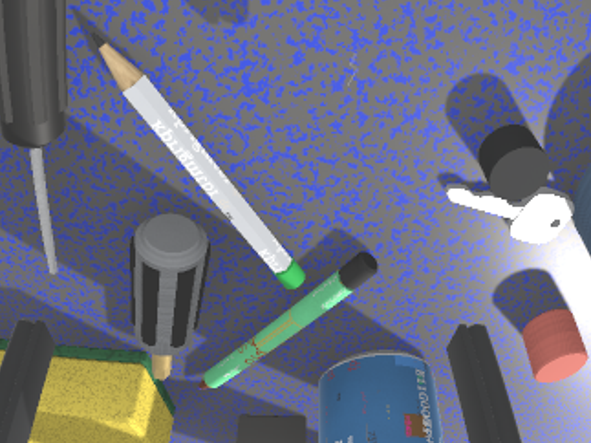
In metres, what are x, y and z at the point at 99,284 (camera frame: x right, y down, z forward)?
(-0.074, 0.025, 0.175)

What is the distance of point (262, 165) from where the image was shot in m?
0.137

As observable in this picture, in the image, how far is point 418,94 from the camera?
0.121 m

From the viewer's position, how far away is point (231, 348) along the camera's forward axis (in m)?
0.203

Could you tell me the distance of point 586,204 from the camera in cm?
13.7

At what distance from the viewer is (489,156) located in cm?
12.6

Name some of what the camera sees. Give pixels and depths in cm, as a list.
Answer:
- pencil [200,163]: 12.7 cm
- cap [513,162]: 12.2 cm
- pen [293,319]: 17.5 cm
- key [524,215]: 14.6 cm
- screwdriver [167,286]: 13.9 cm

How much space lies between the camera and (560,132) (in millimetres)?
128

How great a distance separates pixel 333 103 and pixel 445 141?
0.034 m

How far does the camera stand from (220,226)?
0.502 ft

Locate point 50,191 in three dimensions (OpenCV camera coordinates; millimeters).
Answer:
(-78, -9, 143)

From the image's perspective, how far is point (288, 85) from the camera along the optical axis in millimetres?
119
